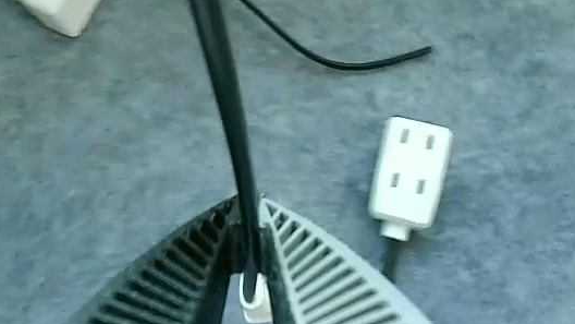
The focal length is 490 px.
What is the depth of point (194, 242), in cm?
11.2
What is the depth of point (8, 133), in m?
0.27
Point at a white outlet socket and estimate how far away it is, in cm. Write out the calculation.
Location: (412, 172)
Edges: (395, 239), (421, 121)
Apparent span = sqrt((421 - 395)^2 + (239 - 121)^2) = 121 px
Physical span ≈ 5.7 cm
Depth = focal length * physical span / apparent span = 490 * 5.7 / 121 = 23.1 cm
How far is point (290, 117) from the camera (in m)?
0.26
